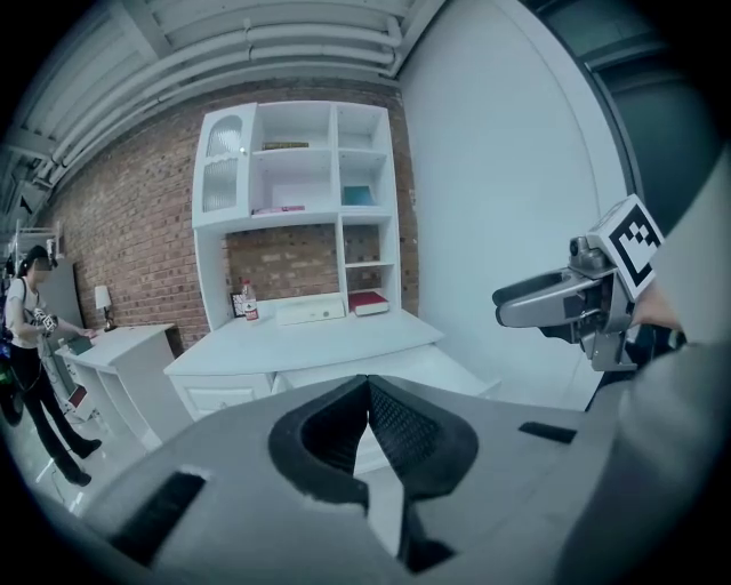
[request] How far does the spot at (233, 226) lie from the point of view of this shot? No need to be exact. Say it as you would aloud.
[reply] Seven hundred thirty-two millimetres.
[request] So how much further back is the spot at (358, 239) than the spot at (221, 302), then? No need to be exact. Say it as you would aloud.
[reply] Three hundred nine millimetres.
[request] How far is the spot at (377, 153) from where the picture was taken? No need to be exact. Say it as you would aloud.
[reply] Seven hundred fifty millimetres.
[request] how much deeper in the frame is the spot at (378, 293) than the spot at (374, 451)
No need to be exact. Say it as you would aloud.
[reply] Eight hundred fifty-one millimetres.
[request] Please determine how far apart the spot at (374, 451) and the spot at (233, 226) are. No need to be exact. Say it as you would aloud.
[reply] One thousand fifty-eight millimetres.
